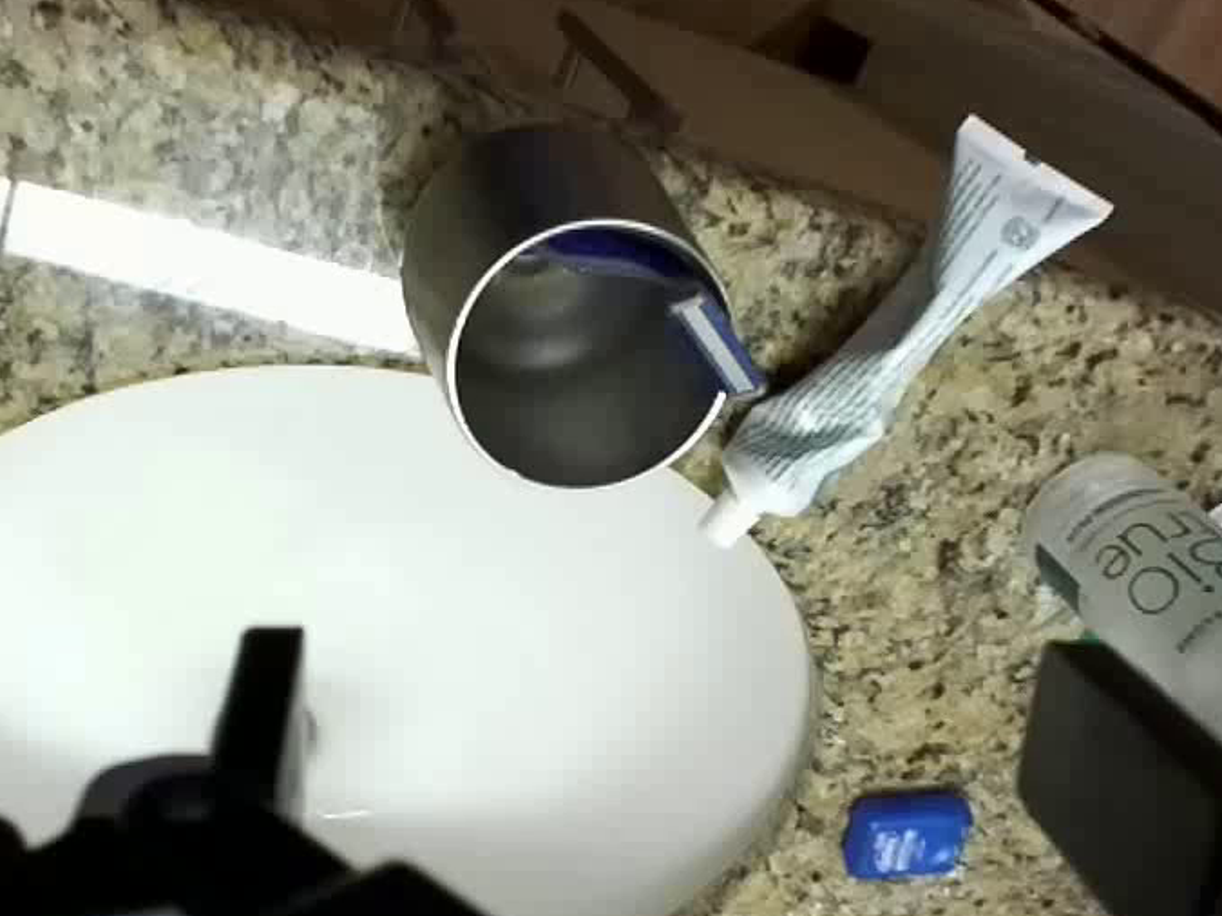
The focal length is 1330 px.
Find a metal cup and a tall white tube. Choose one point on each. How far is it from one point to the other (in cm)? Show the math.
Metal cup: at (589, 366), depth ≈ 42.9 cm
Tall white tube: at (1016, 209), depth ≈ 42.9 cm
Difference across the image ≈ 14.7 cm
Depth difference = 42.9 - 42.9 = 0.0 cm
Straight-line distance = √(difference across the image² + depth difference²) = √(14.7² + 0.0²) = 14.7 cm
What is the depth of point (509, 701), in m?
0.598
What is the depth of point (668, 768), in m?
0.617
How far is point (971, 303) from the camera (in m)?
0.435
